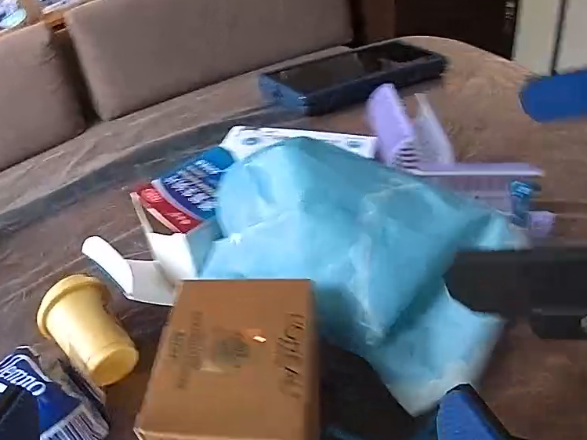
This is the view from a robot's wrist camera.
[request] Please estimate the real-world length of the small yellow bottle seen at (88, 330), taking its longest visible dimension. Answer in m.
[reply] 0.049
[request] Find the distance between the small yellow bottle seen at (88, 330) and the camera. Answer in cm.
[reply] 18.8
